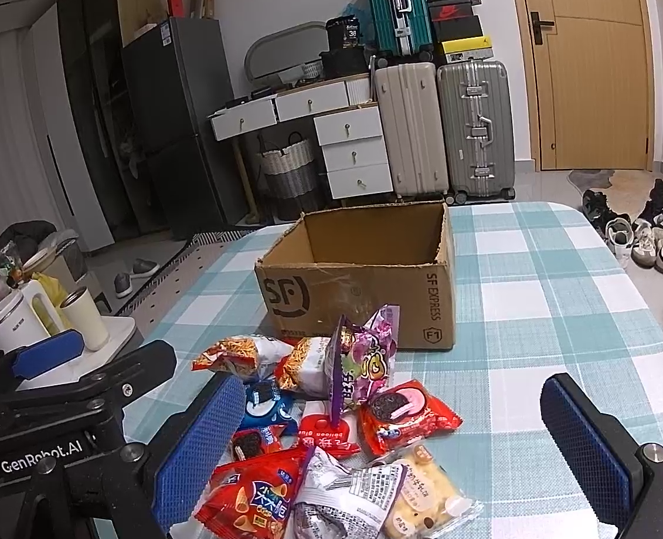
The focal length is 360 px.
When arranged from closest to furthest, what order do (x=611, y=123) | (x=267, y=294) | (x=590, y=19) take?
(x=267, y=294) → (x=590, y=19) → (x=611, y=123)

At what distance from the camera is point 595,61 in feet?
4.96

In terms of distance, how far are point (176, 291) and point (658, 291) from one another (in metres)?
2.06

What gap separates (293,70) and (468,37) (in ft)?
3.44

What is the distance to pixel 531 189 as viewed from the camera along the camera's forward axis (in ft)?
5.78

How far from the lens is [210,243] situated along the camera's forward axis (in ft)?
7.11

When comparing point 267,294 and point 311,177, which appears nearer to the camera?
point 267,294

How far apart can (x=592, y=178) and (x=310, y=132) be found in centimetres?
182.5

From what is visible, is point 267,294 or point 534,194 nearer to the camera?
point 267,294

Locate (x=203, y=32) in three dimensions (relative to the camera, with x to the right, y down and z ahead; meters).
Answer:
(-0.895, -1.508, 1.862)

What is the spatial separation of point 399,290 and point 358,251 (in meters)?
0.18

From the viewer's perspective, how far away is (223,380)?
0.10m

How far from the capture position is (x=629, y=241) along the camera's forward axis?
902 millimetres

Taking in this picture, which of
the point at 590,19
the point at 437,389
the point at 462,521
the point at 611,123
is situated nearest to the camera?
the point at 462,521

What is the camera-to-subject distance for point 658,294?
32.14 inches

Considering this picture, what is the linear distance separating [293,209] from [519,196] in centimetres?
128.2

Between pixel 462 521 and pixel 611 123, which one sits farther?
pixel 611 123

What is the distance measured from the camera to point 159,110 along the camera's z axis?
1.94 m

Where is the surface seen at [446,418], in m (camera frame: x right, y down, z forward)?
(0.088, 0.118, 0.257)

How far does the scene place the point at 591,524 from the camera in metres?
0.15

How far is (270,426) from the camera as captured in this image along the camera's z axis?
28.0 centimetres

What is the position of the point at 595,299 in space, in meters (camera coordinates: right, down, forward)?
(0.300, 0.034, 0.333)

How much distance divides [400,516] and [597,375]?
0.21 m
